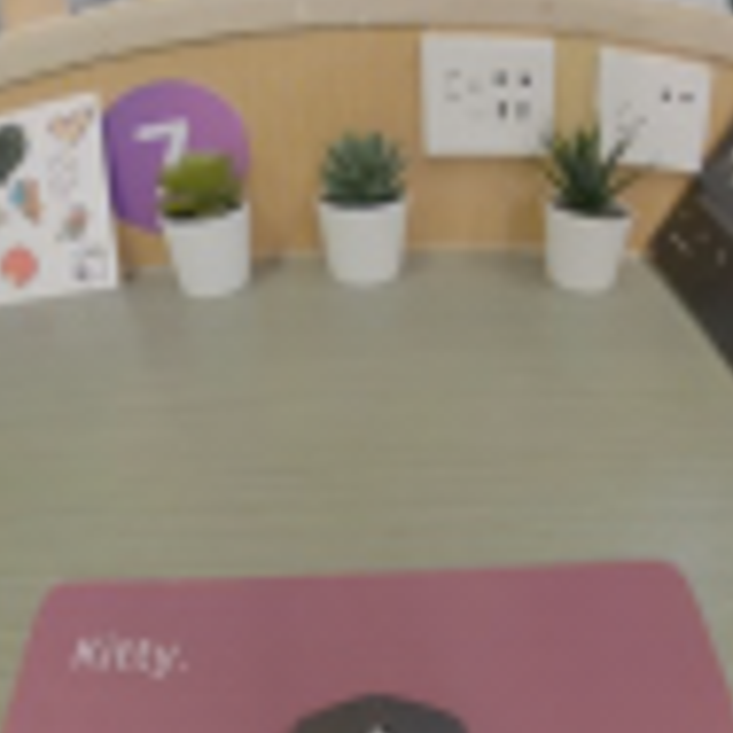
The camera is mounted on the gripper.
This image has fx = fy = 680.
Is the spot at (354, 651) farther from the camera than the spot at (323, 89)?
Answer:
No
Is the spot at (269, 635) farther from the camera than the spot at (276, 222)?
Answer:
No
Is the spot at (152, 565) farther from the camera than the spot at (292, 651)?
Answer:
Yes
